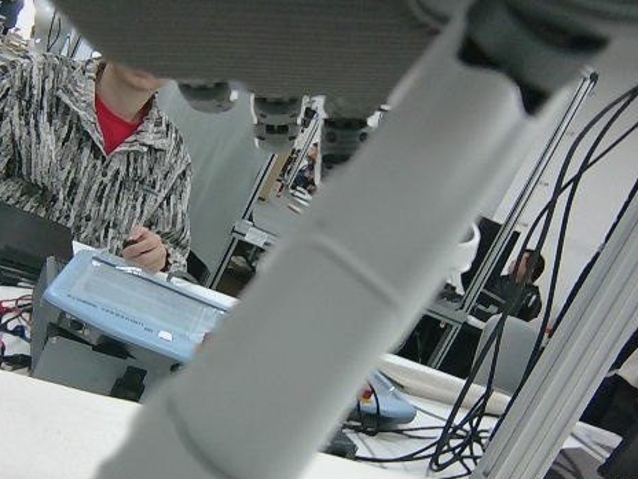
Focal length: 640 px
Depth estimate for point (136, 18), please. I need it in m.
The camera is separated from point (136, 18) by 0.093 m.
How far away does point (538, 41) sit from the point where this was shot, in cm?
Measured from the camera, point (538, 41) is 7.7 cm away.
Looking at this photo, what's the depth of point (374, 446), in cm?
Point (374, 446) sits 79.7 cm from the camera.
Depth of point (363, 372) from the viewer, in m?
Looking through the camera, point (363, 372) is about 0.078 m away.
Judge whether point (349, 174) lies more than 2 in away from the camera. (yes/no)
Yes
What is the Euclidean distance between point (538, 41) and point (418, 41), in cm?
A straight line from point (538, 41) to point (418, 41) would be 2.4 cm long.
